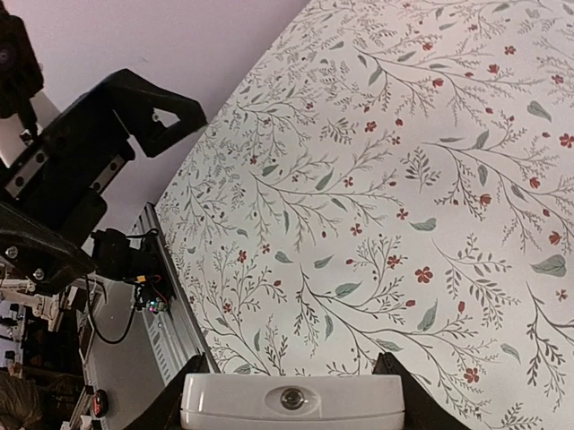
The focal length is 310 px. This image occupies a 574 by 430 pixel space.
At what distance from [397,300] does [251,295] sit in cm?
19.7

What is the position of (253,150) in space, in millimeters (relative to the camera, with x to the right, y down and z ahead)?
(-60, -108, 509)

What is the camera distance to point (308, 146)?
42.6 centimetres

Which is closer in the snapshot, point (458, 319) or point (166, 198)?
point (458, 319)

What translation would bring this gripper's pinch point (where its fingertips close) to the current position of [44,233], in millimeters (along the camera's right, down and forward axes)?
(-108, -44, 12)

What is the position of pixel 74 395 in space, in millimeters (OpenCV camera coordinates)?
(-2282, 1941, 2310)

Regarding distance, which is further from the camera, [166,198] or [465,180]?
[166,198]

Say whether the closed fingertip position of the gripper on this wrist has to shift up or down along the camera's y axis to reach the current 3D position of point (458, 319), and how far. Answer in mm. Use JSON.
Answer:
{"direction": "down", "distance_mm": 40}

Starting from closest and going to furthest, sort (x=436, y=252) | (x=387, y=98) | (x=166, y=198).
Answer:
(x=436, y=252) < (x=387, y=98) < (x=166, y=198)

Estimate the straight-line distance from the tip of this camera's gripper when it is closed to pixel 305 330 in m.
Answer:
0.245

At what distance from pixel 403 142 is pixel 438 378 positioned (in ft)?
0.824

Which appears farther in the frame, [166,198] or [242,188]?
[166,198]

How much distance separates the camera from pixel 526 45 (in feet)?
0.831

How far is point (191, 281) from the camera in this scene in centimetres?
49.2

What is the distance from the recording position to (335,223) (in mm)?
351

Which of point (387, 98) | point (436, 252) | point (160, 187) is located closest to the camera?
point (436, 252)

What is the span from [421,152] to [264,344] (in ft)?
0.952

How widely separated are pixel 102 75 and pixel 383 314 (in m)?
0.670

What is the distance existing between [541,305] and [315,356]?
9.05 inches

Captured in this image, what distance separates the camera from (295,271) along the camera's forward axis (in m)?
0.363

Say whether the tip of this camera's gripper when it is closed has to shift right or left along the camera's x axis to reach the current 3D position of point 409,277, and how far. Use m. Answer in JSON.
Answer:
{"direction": "right", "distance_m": 0.114}

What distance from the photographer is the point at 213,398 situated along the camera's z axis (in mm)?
61

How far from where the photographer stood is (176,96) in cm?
15.3

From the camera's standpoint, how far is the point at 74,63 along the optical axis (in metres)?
0.472

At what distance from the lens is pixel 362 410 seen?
58 mm

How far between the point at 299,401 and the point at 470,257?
0.242 m

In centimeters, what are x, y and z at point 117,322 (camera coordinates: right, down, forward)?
(-41.6, 26.4, 63.0)
